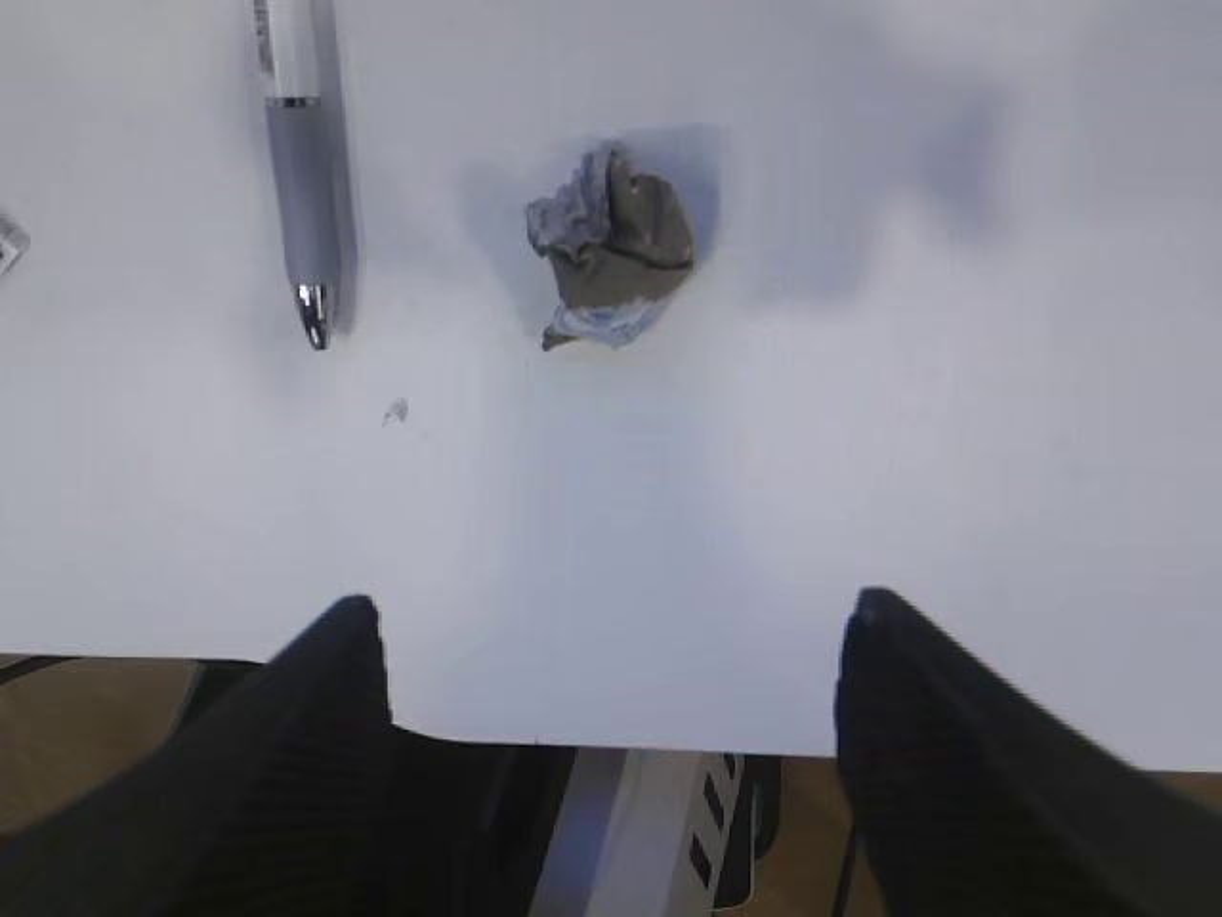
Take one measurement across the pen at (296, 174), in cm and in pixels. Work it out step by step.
Actual span ≈ 1.2 cm
Edges: (276, 177), (331, 170)
Span in pixels = √((331 − 276)² + (177 − 170)²) = 55 px
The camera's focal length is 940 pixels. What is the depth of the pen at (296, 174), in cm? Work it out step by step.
Distance from the camera = focal length × actual span / span in pixels = 940 × 1.2 / 55 = 20.5 cm
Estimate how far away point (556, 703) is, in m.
0.256
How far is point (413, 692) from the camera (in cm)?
26.3
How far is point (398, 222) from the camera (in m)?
0.218
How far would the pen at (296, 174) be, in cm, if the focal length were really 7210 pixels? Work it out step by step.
Distance from the camera = focal length × actual span / span in pixels = 7210 × 1.2 / 55 = 157.3 cm
